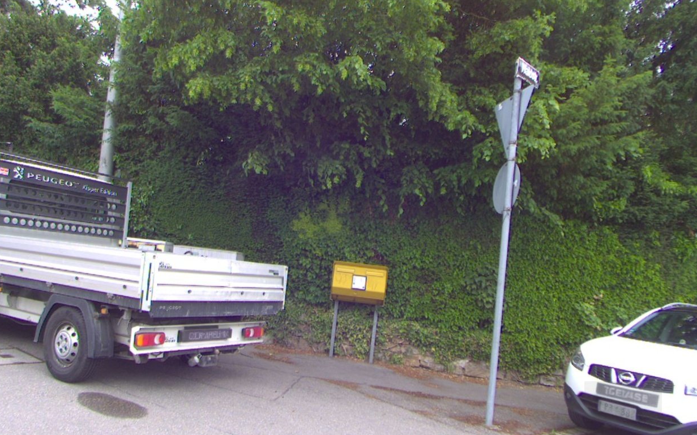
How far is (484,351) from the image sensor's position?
9.00 m

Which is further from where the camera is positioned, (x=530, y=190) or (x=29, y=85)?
(x=29, y=85)

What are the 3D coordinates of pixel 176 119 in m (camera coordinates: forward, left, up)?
(8.34, 2.59, 1.41)

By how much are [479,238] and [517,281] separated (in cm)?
87

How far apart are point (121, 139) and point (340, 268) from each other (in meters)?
4.43

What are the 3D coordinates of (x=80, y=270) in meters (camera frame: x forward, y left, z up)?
(5.10, 2.54, -0.48)

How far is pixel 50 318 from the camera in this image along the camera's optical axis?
5.43 meters

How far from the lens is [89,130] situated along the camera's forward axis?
391 inches

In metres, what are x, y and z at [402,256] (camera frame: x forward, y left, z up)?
(8.98, -0.85, -0.61)

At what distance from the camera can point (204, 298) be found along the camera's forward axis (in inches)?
205

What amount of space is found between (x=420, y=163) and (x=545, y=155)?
2.73 m

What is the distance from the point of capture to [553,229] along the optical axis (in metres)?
9.19

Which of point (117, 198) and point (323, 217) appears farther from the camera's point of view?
point (323, 217)

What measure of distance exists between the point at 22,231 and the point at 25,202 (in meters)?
0.36

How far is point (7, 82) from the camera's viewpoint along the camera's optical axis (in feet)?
32.9

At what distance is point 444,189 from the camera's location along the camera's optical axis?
25.9ft

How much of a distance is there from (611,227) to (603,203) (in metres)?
0.61

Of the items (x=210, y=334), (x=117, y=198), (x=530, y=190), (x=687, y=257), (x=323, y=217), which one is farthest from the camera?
(x=687, y=257)

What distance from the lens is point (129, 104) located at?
9.70 m

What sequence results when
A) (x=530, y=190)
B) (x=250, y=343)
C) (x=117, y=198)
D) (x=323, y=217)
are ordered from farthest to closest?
(x=323, y=217)
(x=530, y=190)
(x=117, y=198)
(x=250, y=343)

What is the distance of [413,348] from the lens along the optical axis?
29.8 feet

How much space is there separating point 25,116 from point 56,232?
178 inches

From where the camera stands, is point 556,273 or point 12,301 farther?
point 556,273
